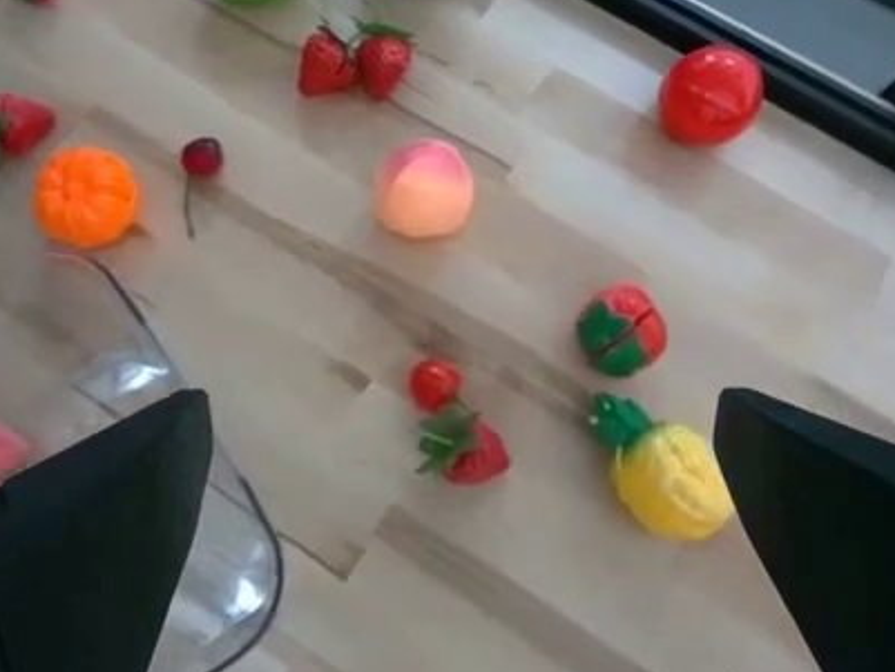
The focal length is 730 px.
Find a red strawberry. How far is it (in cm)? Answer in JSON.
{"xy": [326, 65], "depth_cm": 40.3}
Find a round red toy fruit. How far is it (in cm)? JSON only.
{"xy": [710, 99], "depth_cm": 39.5}
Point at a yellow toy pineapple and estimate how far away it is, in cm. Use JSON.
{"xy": [670, 485], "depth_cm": 32.2}
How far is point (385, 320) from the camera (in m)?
0.384
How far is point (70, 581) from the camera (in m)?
0.069
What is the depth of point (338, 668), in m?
0.331
